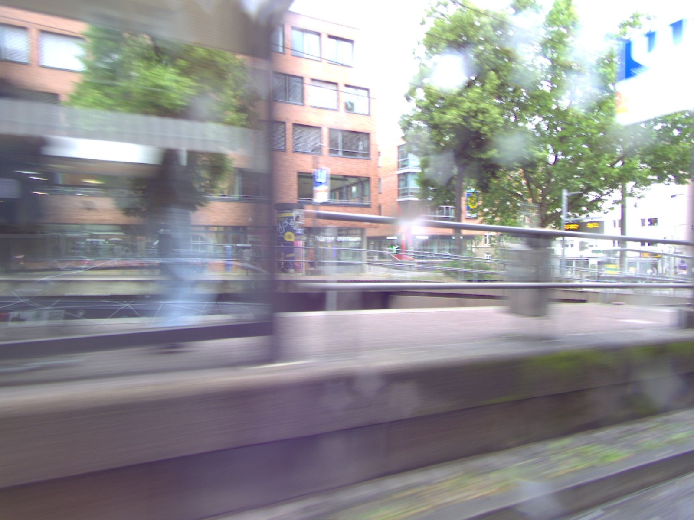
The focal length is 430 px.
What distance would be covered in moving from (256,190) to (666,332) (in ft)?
15.2

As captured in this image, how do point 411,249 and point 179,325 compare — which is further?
point 411,249

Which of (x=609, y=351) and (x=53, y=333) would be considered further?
(x=609, y=351)

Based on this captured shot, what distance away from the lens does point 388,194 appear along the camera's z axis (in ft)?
175

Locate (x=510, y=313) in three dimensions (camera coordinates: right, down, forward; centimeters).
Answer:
(141, 45, 377)

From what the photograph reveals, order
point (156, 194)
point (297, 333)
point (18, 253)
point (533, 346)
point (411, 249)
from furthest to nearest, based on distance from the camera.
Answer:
point (411, 249) > point (297, 333) > point (533, 346) > point (156, 194) > point (18, 253)

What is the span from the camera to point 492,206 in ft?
105

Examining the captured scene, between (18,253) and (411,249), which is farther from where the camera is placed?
(411,249)

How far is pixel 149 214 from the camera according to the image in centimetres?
280

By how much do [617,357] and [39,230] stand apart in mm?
4324

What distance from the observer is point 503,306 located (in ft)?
12.5

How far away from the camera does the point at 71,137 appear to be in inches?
79.3

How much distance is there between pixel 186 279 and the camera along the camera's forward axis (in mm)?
2883

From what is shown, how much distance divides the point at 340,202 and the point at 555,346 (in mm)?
28563

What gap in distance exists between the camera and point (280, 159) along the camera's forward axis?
2454 millimetres

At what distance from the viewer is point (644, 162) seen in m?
25.0

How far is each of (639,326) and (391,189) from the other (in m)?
48.6

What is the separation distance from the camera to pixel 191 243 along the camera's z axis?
3.19m

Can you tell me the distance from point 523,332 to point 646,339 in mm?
1090

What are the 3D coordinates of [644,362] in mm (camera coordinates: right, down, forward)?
(2660, 883, 3943)

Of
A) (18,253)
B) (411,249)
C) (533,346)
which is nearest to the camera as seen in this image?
(18,253)

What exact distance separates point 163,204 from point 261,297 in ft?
3.30

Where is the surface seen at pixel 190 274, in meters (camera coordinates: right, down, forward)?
(-1.08, 0.10, 2.89)
